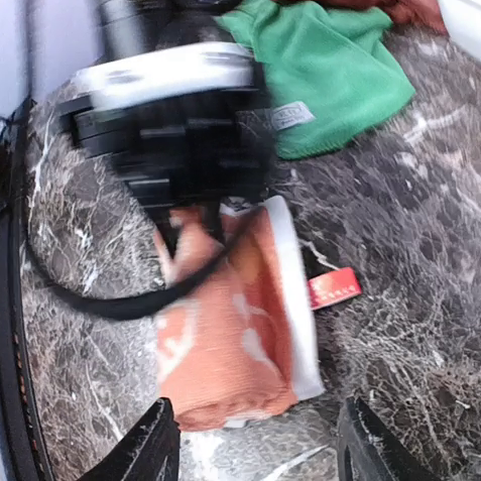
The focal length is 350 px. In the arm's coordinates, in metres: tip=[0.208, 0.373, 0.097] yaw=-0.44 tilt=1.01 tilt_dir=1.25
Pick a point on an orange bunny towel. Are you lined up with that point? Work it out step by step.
Orange bunny towel: at (238, 350)
Going straight down, the gripper lands at: (287, 421)
Error right in the picture ≈ -0.015 m
Error up in the picture ≈ 0.029 m
Picture right, in the arm's axes = (cos(yaw), sin(yaw)) = (cos(-0.44), sin(-0.44)) = (0.905, -0.426)
Picture up, in the arm's axes = (-sin(yaw), cos(yaw)) = (0.426, 0.905)
Move = error right * picture right + error up * picture up = -0.015 * (0.905, -0.426) + 0.029 * (0.426, 0.905) = (-0.001, 0.033) m
Target = tip + move = (0.208, 0.373) + (-0.001, 0.033) = (0.207, 0.406) m
Length of the move = sqrt((-0.001)^2 + 0.033^2) = 0.033 m
Lined up (within 0.02 m)? 0.033 >= 0.02, so no
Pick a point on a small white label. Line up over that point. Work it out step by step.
Small white label: at (289, 115)
Going straight down, the gripper lands at: (287, 421)
Error right in the picture ≈ 0.013 m
Error up in the picture ≈ 0.222 m
Picture right, in the arm's axes = (cos(yaw), sin(yaw)) = (cos(-0.44), sin(-0.44)) = (0.905, -0.426)
Picture up, in the arm's axes = (-sin(yaw), cos(yaw)) = (0.426, 0.905)
Move = error right * picture right + error up * picture up = 0.013 * (0.905, -0.426) + 0.222 * (0.426, 0.905) = (0.106, 0.195) m
Target = tip + move = (0.208, 0.373) + (0.106, 0.195) = (0.314, 0.568) m
Length of the move = sqrt(0.106^2 + 0.195^2) = 0.222 m
Lined up before the move (within 0.02 m)? 0.222 >= 0.02, so no
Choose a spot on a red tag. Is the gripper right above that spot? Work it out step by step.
Red tag: at (330, 288)
Going straight down, the gripper lands at: (287, 421)
Error right in the picture ≈ 0.027 m
Error up in the picture ≈ 0.069 m
Picture right, in the arm's axes = (cos(yaw), sin(yaw)) = (cos(-0.44), sin(-0.44)) = (0.905, -0.426)
Picture up, in the arm's axes = (-sin(yaw), cos(yaw)) = (0.426, 0.905)
Move = error right * picture right + error up * picture up = 0.027 * (0.905, -0.426) + 0.069 * (0.426, 0.905) = (0.054, 0.051) m
Target = tip + move = (0.208, 0.373) + (0.054, 0.051) = (0.262, 0.424) m
Length of the move = sqrt(0.054^2 + 0.051^2) = 0.074 m
Lined up (within 0.02 m)? 0.074 >= 0.02, so no
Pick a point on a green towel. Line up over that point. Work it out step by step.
Green towel: at (330, 68)
Going straight down, the gripper lands at: (287, 421)
Error right in the picture ≈ 0.054 m
Error up in the picture ≈ 0.266 m
Picture right, in the arm's axes = (cos(yaw), sin(yaw)) = (cos(-0.44), sin(-0.44)) = (0.905, -0.426)
Picture up, in the arm's axes = (-sin(yaw), cos(yaw)) = (0.426, 0.905)
Move = error right * picture right + error up * picture up = 0.054 * (0.905, -0.426) + 0.266 * (0.426, 0.905) = (0.162, 0.218) m
Target = tip + move = (0.208, 0.373) + (0.162, 0.218) = (0.370, 0.591) m
Length of the move = sqrt(0.162^2 + 0.218^2) = 0.272 m
Lined up before the move (within 0.02 m)? 0.272 >= 0.02, so no
